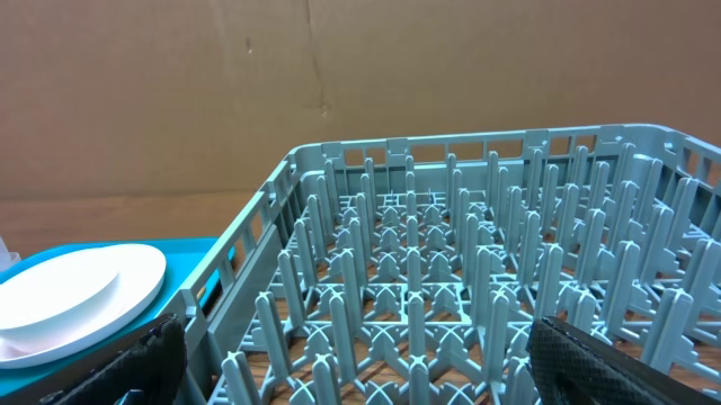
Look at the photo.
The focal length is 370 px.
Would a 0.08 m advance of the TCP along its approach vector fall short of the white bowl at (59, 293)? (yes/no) yes
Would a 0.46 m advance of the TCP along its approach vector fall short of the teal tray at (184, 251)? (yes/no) no
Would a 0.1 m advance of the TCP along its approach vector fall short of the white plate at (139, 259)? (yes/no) yes
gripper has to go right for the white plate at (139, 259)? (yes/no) no
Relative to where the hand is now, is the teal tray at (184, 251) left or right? Left.
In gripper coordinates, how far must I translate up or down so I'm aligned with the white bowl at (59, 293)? The TCP, moving up or down in the gripper frame to center on the white bowl at (59, 293), needs to go 6.0 in down.
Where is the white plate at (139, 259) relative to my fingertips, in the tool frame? You'd move 10.1 in to the left, 6.6 in down and 11.2 in forward.
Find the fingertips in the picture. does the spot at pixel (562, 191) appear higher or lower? In the picture, the spot at pixel (562, 191) appears higher than the fingertips.
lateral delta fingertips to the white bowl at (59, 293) Just about 11.3 in to the left.
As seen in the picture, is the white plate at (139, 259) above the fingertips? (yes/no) Yes.
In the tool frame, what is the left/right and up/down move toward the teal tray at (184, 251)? The in-plane displacement from the gripper axis to the teal tray at (184, 251) amounts to 9.0 in to the left and 7.4 in down.
